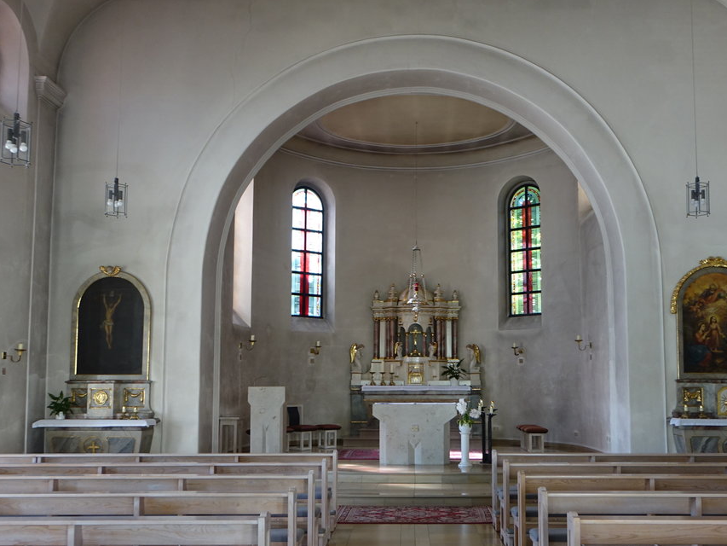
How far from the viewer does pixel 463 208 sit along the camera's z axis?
60.4 ft

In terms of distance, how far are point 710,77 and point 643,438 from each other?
17.5 feet

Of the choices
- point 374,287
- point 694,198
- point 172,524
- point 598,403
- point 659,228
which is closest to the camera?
point 172,524

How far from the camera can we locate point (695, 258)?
35.2 feet

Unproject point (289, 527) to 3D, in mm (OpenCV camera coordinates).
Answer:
(-458, 1578, 4777)

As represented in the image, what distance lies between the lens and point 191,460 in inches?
303

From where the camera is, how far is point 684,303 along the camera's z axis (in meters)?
10.6

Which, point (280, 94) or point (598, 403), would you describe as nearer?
point (280, 94)

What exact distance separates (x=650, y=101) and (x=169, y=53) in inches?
282

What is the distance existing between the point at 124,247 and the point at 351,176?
8.06m

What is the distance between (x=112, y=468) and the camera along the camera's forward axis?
668 centimetres

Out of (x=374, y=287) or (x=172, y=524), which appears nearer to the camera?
(x=172, y=524)

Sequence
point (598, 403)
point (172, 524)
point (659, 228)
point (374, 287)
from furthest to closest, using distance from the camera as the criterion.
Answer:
point (374, 287), point (598, 403), point (659, 228), point (172, 524)

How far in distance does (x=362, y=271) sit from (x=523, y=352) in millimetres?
4241

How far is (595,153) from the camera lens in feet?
36.8

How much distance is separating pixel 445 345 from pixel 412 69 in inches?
301

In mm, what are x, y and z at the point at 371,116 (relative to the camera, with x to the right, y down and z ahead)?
(182, -3431, 17237)

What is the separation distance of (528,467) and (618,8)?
7.79m

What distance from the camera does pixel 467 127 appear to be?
1758 centimetres

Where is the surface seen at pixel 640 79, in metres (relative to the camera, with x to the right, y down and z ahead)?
(4.06, -2.83, 11.27)

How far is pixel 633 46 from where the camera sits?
37.3 feet

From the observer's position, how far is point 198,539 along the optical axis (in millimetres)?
3577
